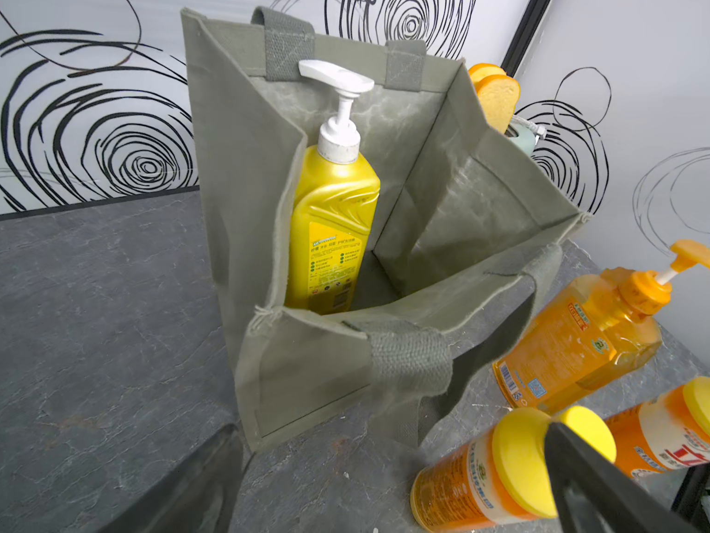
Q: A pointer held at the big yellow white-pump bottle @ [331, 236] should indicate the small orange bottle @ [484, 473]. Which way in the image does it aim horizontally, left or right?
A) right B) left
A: A
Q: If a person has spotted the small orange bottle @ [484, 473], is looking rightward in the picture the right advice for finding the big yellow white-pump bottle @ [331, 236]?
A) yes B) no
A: B
